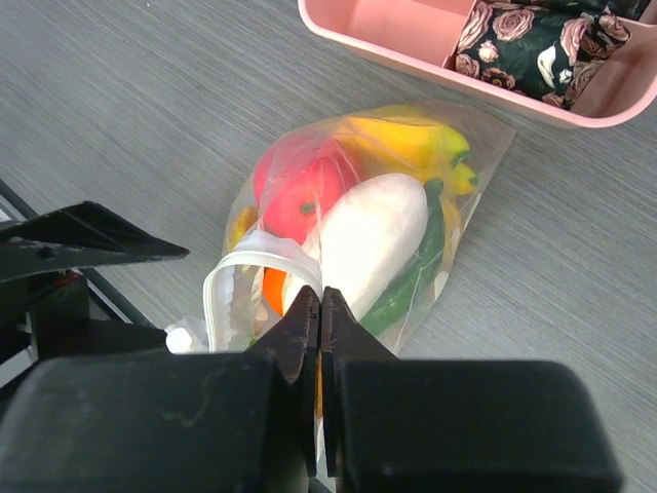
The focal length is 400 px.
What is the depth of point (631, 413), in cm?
31.4
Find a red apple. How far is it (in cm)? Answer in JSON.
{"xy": [304, 174], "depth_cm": 25.1}
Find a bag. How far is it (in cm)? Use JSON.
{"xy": [359, 202], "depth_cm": 22.3}
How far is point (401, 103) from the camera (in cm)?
34.9
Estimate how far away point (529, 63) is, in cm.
23.4
